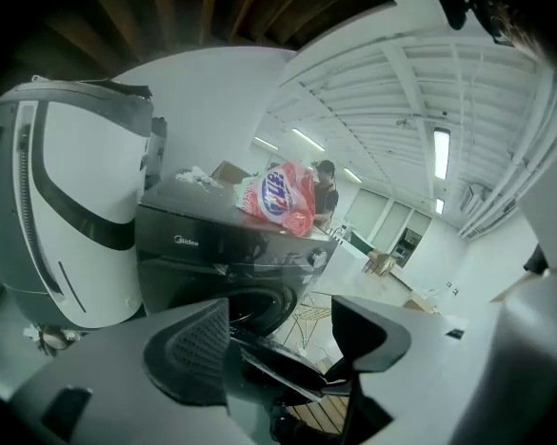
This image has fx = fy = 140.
Of the spot at (388, 272) and the machine at pixel (219, 251), which lies nearer to the camera?

Going with the machine at pixel (219, 251).

Of the spot at (353, 280) and the spot at (363, 178), which lies nearer to the camera?

Going with the spot at (353, 280).

Of the spot at (178, 228) and the spot at (186, 142), which lies nearer to the camera?

Going with the spot at (178, 228).

Of the spot at (233, 215) and the spot at (338, 167), which lies nearer to the camera?

Going with the spot at (233, 215).

What's the distance between the spot at (186, 142) and the machine at pixel (219, 251)?

They're about 1.42 metres apart.

Distance from the spot at (233, 215) to the spot at (338, 167)?

Best guess: 5.28 metres.

Could you work out the distance between the spot at (353, 280) and the spot at (388, 272)?

Just about 2.12 metres.

